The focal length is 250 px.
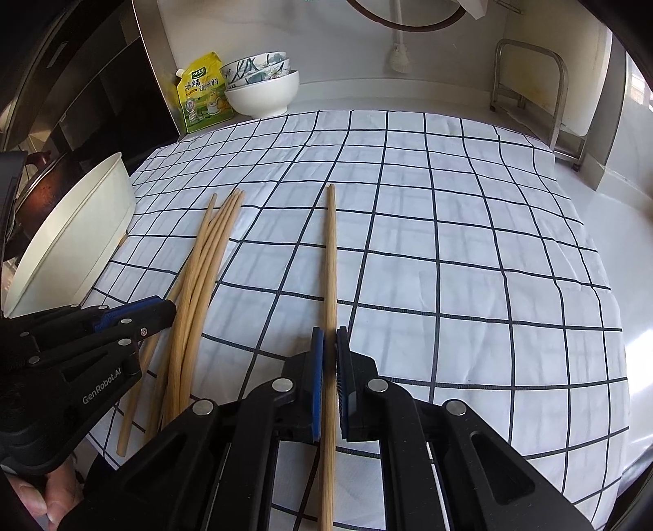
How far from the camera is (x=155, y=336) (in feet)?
0.465

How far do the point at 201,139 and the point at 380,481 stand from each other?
1.604 ft

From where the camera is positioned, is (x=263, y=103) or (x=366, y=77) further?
(x=366, y=77)

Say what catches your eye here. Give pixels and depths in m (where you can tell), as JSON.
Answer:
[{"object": "metal rack", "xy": [531, 90]}, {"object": "single chopstick", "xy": [332, 253], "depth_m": 0.161}, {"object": "counter", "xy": [592, 213]}]

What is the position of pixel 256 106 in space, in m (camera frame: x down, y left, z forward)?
(-0.288, 0.119, 0.335)

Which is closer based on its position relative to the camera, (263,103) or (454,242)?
(454,242)

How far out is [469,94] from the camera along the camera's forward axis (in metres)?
0.334

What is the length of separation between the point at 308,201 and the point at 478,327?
0.158 meters

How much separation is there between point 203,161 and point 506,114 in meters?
0.523

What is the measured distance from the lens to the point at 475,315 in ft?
0.407

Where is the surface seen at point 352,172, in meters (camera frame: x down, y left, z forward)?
(-0.099, -0.023, 0.219)

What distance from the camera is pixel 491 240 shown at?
0.153 m

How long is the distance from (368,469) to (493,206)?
0.209 m

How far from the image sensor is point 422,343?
4.78 inches

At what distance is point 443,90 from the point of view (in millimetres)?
345

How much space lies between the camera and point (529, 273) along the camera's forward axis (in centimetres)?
13.1

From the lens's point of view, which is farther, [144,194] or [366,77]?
[366,77]

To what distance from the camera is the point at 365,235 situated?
0.558 ft
